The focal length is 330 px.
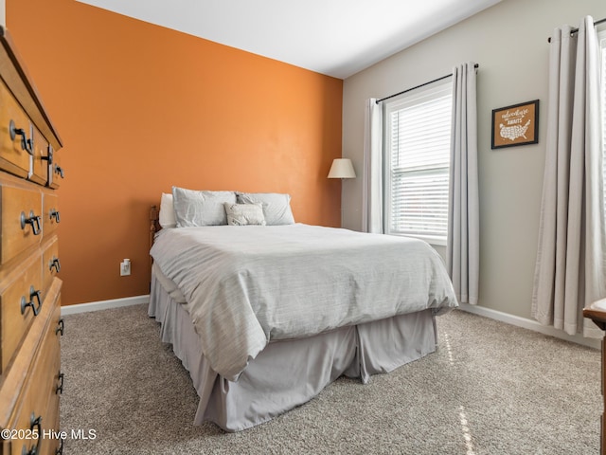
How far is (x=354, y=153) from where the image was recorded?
13.9ft

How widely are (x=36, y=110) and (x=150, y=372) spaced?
1519 millimetres

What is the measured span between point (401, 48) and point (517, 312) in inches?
111

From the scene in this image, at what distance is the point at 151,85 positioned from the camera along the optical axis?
3.10 meters

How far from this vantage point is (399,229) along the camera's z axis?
3.69m

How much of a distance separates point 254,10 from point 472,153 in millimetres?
2266

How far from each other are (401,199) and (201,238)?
7.92ft

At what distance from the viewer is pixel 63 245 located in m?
2.78

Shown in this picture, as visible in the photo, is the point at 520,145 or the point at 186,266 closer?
the point at 186,266

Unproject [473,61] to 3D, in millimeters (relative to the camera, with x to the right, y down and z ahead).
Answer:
(1510, -1468, 2902)

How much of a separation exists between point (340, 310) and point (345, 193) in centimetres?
302

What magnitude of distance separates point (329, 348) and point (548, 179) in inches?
78.2

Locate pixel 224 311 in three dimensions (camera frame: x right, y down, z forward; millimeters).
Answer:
(-308, 330, 1294)

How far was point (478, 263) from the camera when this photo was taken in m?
2.83

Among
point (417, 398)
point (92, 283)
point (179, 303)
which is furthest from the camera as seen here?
point (92, 283)

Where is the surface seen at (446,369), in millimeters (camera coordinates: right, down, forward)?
(802, 791, 1836)

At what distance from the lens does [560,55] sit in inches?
89.3

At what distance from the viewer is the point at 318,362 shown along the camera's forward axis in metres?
1.62

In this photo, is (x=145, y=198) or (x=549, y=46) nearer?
(x=549, y=46)

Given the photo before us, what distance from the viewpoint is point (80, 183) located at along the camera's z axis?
9.25 ft

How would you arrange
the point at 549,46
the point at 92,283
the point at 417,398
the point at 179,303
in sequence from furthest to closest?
the point at 92,283, the point at 549,46, the point at 179,303, the point at 417,398

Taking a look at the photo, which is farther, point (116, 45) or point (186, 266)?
point (116, 45)

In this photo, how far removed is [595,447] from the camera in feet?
4.08
